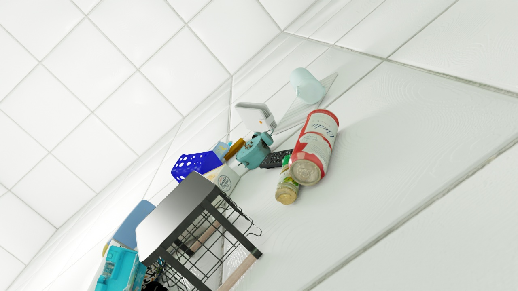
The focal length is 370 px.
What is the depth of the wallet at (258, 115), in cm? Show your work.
Edge pixels: (235, 105), (276, 126)
Physical span: about 13.3 cm
Span in pixels = sqrt((276 - 235)^2 + (126 - 105)^2) = 46 px
Depth = focal length * physical span / span in pixels = 370 * 13.3 / 46 = 107.0 cm
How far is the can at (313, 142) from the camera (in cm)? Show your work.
Edge pixels: (324, 109), (302, 185)
Physical span: about 14.7 cm
Span in pixels = sqrt((324 - 302)^2 + (185 - 109)^2) = 79 px
Depth = focal length * physical span / span in pixels = 370 * 14.7 / 79 = 68.8 cm
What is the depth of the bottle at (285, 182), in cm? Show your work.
Edge pixels: (290, 154), (279, 202)
Physical span: about 9.0 cm
Span in pixels = sqrt((290 - 279)^2 + (202 - 154)^2) = 49 px
Depth = focal length * physical span / span in pixels = 370 * 9.0 / 49 = 68.0 cm
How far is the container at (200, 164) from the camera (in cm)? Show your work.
Edge pixels: (170, 173), (217, 156)
Physical span: about 14.2 cm
Span in pixels = sqrt((217 - 170)^2 + (173 - 156)^2) = 50 px
Depth = focal length * physical span / span in pixels = 370 * 14.2 / 50 = 105.1 cm
